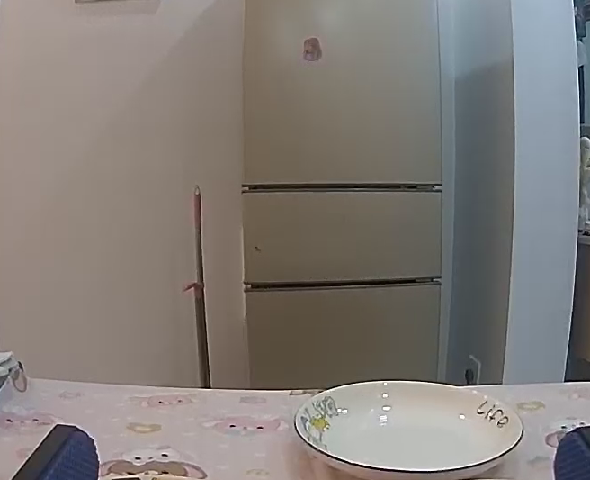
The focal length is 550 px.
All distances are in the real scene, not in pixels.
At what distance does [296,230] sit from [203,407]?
852 mm

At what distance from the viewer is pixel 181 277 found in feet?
6.072

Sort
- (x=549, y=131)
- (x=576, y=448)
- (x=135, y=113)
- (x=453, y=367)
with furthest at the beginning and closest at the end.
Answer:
1. (x=453, y=367)
2. (x=135, y=113)
3. (x=549, y=131)
4. (x=576, y=448)

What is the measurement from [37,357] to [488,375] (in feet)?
5.184

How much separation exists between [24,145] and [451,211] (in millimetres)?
1569

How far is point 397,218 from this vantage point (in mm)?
1411

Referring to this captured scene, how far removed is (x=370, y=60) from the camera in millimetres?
1368

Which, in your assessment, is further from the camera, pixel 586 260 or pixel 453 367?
pixel 453 367

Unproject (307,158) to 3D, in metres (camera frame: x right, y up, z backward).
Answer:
(0.030, 0.205, -1.375)

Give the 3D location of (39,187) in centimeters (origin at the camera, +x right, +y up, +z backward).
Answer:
(-90.0, 19.0, -179.1)

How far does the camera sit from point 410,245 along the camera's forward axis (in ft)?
4.666

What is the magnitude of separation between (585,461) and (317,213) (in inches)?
51.39

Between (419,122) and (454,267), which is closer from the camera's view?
(419,122)

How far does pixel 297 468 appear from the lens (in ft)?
1.421

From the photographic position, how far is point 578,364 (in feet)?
6.426

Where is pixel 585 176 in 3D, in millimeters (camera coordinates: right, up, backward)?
(925, 211, -1585)

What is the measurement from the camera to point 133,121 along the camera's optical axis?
71.02 inches

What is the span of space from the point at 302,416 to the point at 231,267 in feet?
4.533

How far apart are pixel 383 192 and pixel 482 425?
0.967 m

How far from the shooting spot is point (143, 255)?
183.9 centimetres

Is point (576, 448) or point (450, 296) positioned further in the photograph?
point (450, 296)

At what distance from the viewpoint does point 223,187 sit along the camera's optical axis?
1.835 meters

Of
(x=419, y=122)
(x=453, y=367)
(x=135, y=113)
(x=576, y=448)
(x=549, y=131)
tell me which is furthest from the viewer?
(x=453, y=367)
